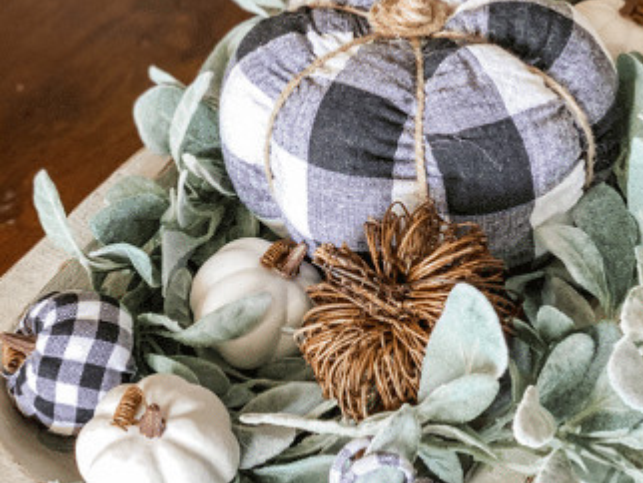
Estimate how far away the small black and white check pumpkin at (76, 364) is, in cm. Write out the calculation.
Edges: (67, 292), (67, 437)
True size ~ 6.0 cm
Size in the image = 437 - 292 = 145 px
Focal length ~ 1210 px
Depth = focal length * true size / size in the image = 1210 * 6.0 / 145 = 50.1 cm
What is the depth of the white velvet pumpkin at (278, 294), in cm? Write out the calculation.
Edges: (253, 237), (253, 369)
True size ~ 5.8 cm
Size in the image = 369 - 237 = 132 px
Depth = focal length * true size / size in the image = 1210 * 5.8 / 132 = 53.2 cm
